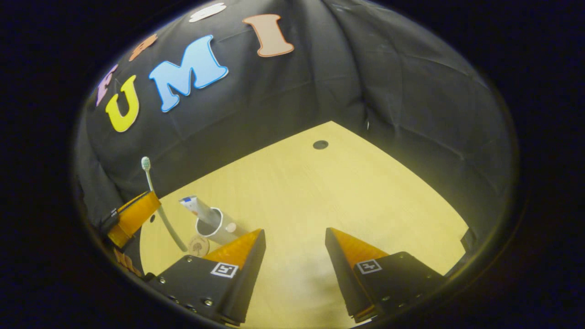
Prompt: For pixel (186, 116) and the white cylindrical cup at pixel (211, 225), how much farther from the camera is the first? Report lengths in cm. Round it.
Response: 21

